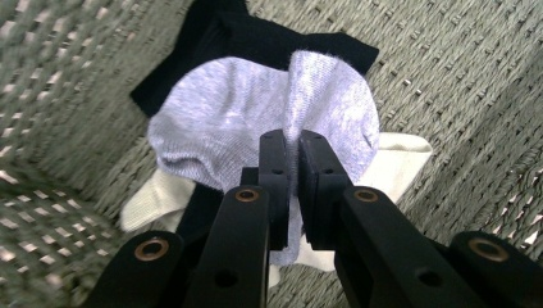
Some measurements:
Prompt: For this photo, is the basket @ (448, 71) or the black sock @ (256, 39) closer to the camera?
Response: the black sock

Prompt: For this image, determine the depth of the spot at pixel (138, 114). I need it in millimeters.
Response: about 172 mm

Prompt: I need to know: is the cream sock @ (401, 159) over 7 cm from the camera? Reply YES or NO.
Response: YES

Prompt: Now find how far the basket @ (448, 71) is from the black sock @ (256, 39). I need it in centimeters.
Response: about 12.6 cm

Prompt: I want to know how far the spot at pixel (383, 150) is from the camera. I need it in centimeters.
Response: about 16.2 cm

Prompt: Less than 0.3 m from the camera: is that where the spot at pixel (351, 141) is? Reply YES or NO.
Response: YES

